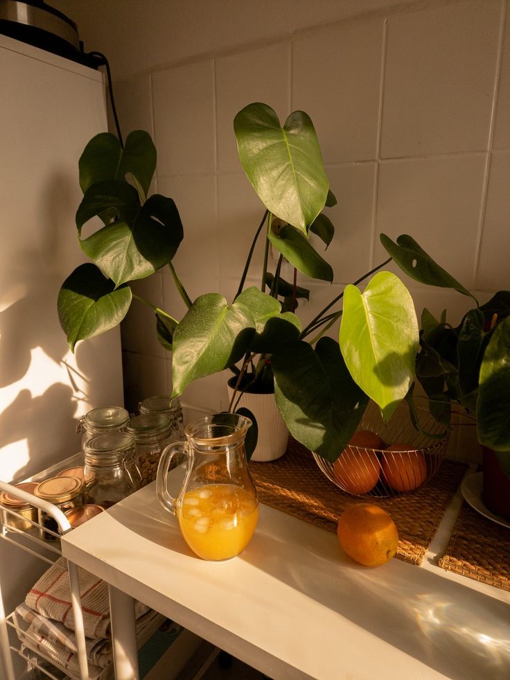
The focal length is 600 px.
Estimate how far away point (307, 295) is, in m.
1.08
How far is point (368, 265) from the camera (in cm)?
104.6
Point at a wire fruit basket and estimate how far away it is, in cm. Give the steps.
Pixel: (389, 454)
Endpoints: (328, 477), (447, 430)
Apparent span = sqrt((447 - 328)**2 + (477 - 430)**2) = 128 px
Actual span ~ 18.4 cm
Distance from the camera = focal length * actual span / apparent span = 600 * 18.4 / 128 = 86.2 cm
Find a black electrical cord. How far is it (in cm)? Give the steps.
Pixel: (109, 91)
Endpoints: (99, 52), (123, 147)
Apparent span = sqrt((123 - 99)**2 + (147 - 52)**2) = 98 px
Actual span ~ 20.0 cm
Distance from the camera = focal length * actual span / apparent span = 600 * 20.0 / 98 = 122.4 cm
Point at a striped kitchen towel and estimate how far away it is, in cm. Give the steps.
Pixel: (61, 603)
Endpoints: (33, 586), (137, 618)
Apparent span = sqrt((137 - 33)**2 + (618 - 586)**2) = 109 px
Actual span ~ 17.0 cm
Distance from the camera = focal length * actual span / apparent span = 600 * 17.0 / 109 = 93.6 cm
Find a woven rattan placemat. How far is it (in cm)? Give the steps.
Pixel: (330, 502)
Endpoints: (253, 479), (443, 512)
Apparent span = sqrt((443 - 253)**2 + (512 - 479)**2) = 193 px
Actual span ~ 28.3 cm
Distance from the camera = focal length * actual span / apparent span = 600 * 28.3 / 193 = 88.0 cm
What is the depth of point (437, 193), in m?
0.96
